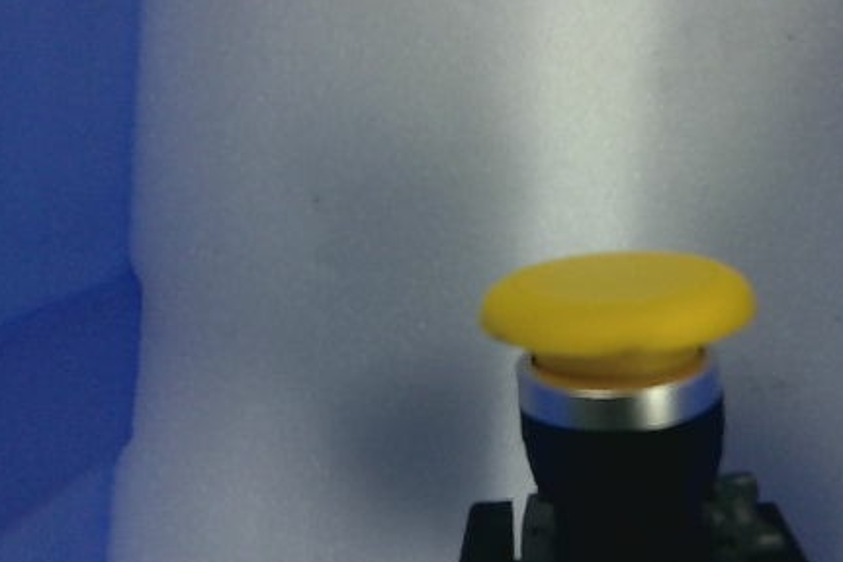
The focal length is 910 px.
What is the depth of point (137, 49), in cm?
16.7
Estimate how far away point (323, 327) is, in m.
0.18
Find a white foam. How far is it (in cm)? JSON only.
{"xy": [489, 16], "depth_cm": 17.3}
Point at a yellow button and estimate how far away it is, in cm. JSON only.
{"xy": [628, 314], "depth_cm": 13.4}
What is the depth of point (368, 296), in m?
0.18
